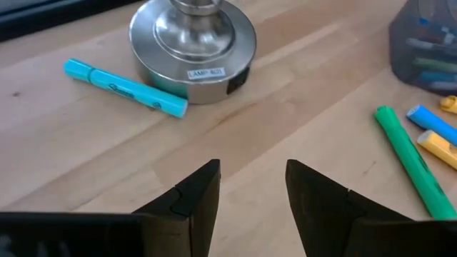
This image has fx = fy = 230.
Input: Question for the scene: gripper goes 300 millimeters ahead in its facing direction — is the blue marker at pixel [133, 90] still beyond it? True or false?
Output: false
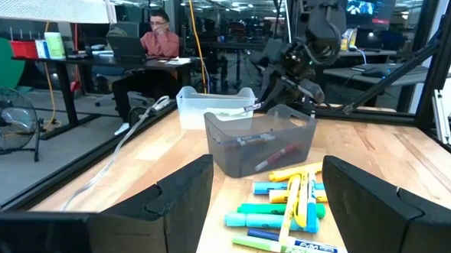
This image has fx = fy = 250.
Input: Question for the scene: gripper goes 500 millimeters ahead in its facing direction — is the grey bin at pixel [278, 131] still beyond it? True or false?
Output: false
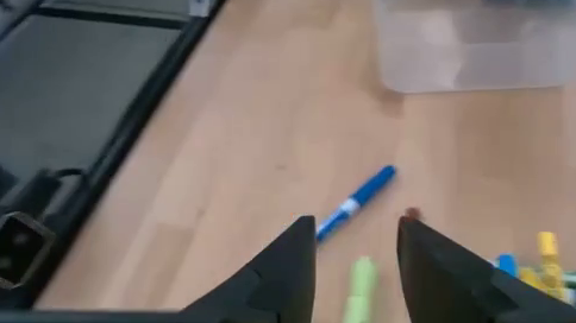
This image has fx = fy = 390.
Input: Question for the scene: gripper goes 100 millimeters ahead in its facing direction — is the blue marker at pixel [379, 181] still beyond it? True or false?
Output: true
